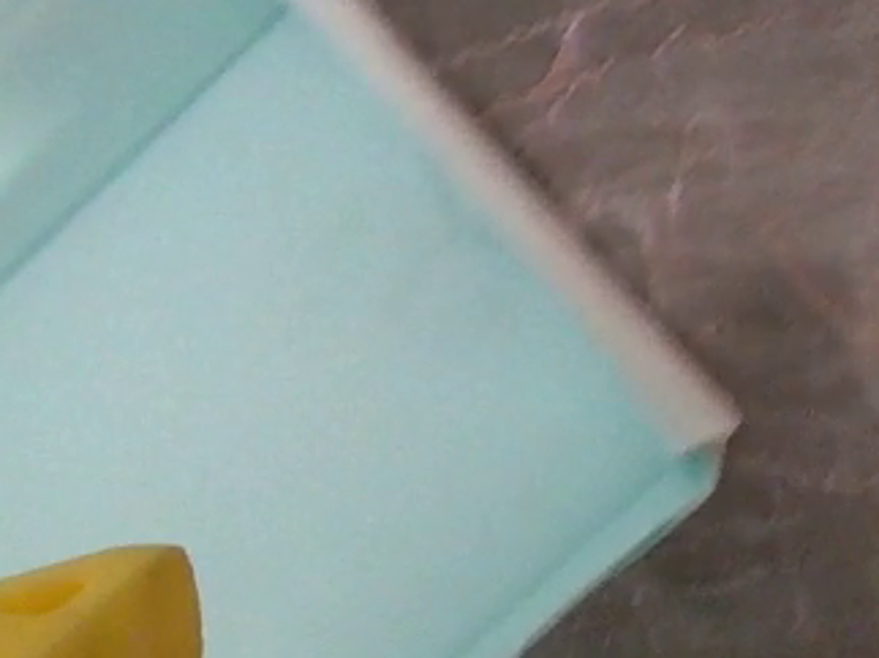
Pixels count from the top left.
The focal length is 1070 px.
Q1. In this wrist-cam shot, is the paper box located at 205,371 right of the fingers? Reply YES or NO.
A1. NO.

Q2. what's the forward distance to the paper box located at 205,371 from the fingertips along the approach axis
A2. I'd say 0.075 m.

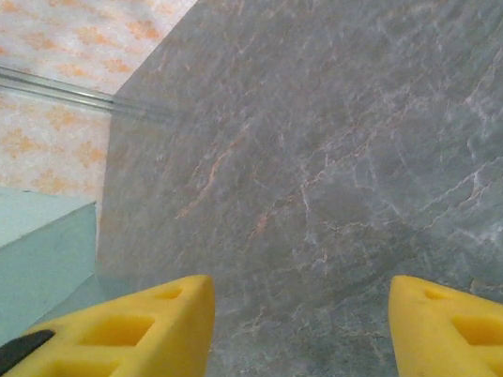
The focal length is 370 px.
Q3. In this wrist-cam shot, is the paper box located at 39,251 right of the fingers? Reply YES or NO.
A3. NO.

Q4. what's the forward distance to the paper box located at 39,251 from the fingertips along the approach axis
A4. I'd say 0.054 m.

